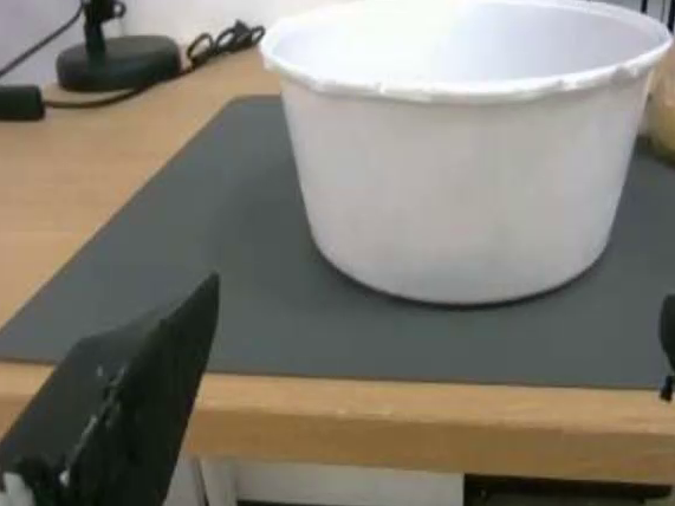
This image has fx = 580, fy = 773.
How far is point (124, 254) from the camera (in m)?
0.377
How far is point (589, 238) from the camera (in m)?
0.321
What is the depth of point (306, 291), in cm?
34.1
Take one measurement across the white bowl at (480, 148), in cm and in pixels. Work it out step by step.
Real size ~ 18.0 cm
Opposite edges: (293, 148), (631, 148)
Size in pixels = 631 - 293 = 338 px
